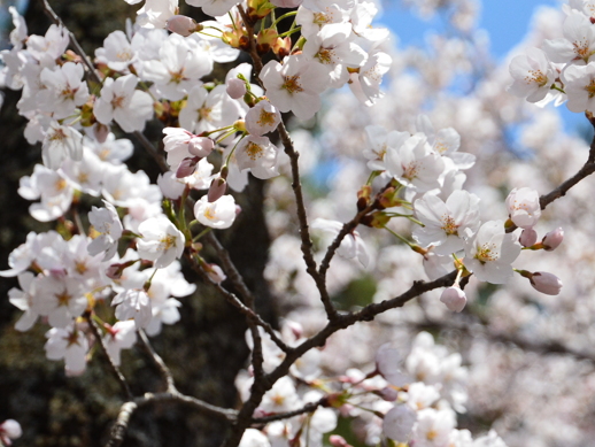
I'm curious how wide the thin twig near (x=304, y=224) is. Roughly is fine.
3 millimeters
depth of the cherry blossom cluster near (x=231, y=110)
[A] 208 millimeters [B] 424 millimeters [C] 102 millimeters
B
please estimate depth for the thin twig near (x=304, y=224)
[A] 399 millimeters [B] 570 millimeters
A
